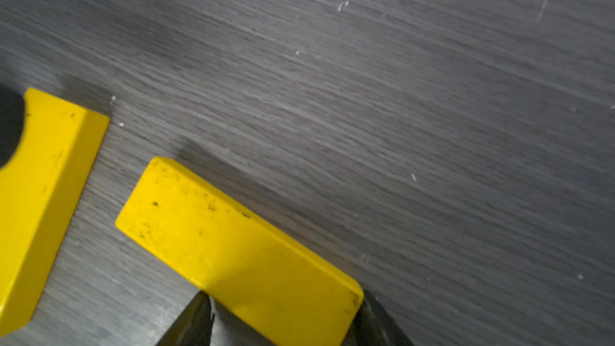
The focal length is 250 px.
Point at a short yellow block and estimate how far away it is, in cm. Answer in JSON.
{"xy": [236, 259], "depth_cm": 8.9}
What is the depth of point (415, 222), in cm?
9.9
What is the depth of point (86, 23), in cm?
12.5
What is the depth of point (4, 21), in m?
0.130
